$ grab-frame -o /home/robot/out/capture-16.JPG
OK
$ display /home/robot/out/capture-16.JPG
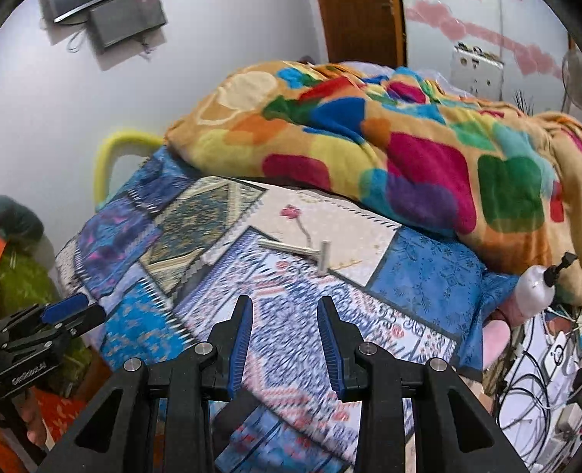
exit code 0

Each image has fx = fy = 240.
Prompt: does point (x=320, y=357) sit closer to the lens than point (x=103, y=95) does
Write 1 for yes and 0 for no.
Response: 1

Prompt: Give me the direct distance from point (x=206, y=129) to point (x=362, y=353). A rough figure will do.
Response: 615 millimetres

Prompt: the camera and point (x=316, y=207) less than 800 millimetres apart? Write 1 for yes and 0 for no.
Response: 1

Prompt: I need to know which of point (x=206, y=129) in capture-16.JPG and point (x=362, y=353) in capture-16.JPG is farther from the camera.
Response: point (x=206, y=129) in capture-16.JPG

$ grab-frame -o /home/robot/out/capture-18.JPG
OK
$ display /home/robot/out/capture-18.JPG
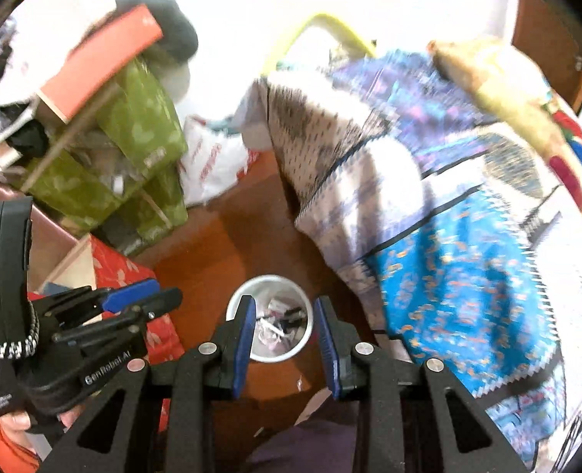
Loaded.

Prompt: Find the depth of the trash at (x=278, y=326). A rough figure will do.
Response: 610 millimetres

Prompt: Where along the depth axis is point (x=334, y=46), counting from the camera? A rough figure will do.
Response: 857 millimetres

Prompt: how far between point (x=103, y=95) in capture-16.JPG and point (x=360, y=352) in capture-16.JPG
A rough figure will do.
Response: 1348 millimetres

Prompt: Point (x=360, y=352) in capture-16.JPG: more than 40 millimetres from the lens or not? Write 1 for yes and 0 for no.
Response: 1

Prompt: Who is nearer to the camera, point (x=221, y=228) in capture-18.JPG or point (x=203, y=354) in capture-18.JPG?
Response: point (x=203, y=354) in capture-18.JPG

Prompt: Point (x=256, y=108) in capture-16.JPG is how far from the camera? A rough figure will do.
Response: 532 millimetres

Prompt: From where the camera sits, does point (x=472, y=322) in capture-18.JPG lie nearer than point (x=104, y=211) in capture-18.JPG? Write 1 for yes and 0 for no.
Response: 1

